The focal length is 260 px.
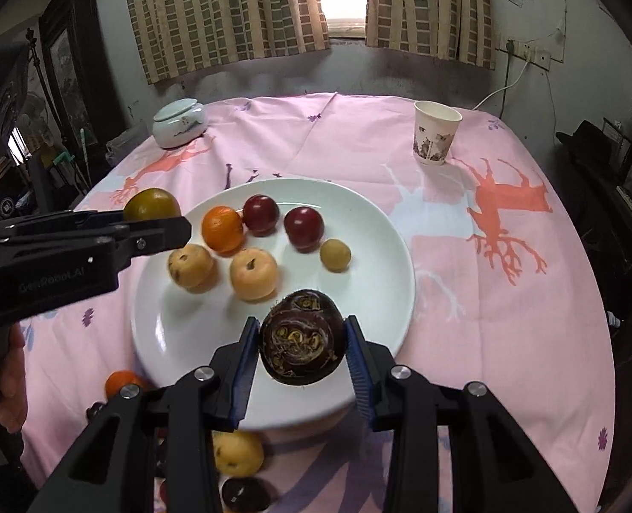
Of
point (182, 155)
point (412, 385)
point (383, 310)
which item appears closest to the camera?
point (412, 385)

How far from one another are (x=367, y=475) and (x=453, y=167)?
1.256ft

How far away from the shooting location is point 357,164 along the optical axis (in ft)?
1.18

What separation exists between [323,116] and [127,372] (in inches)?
20.32

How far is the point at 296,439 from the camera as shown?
157 mm

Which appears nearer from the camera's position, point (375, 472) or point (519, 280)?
point (375, 472)

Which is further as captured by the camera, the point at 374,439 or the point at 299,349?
the point at 374,439

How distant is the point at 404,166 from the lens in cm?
34.6

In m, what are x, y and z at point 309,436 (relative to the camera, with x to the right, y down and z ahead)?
(-0.003, 0.131, 0.158)

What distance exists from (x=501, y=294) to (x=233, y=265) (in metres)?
0.25

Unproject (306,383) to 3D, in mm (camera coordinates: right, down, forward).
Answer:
(-4, 56, 106)

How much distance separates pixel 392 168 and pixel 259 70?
0.96m

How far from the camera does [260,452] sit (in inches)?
5.30

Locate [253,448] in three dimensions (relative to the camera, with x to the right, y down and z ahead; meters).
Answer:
(-0.038, 0.123, 0.132)

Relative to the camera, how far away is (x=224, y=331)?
21.0 cm

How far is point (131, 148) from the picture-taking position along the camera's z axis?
0.86 m

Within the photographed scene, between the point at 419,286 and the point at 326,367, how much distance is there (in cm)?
15.1

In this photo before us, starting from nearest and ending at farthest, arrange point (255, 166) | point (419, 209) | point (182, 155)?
1. point (419, 209)
2. point (255, 166)
3. point (182, 155)

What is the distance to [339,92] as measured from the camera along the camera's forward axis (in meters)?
0.94

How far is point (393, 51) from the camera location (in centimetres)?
74.1

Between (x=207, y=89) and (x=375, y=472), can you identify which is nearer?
(x=375, y=472)

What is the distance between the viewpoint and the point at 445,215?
10.74 inches

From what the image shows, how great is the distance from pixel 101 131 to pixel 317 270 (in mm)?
1742
